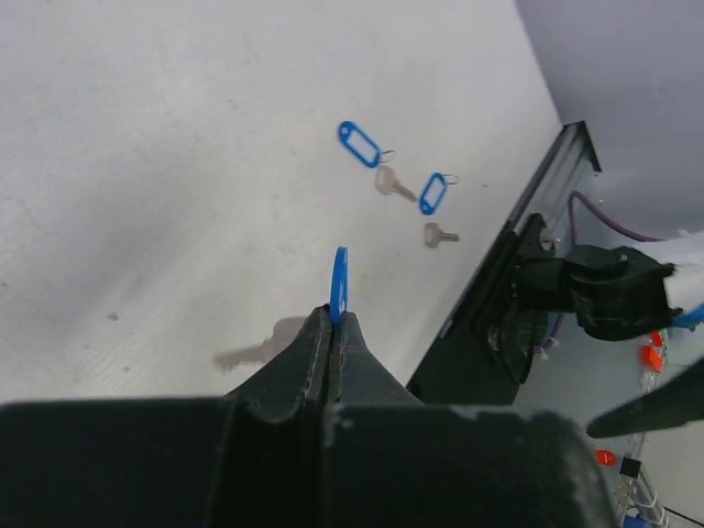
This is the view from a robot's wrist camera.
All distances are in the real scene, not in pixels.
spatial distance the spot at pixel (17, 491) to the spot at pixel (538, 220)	577 millimeters
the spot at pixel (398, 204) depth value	392 millimeters
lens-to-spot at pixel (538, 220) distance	539 millimeters
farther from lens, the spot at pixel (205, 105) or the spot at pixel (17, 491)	the spot at pixel (205, 105)
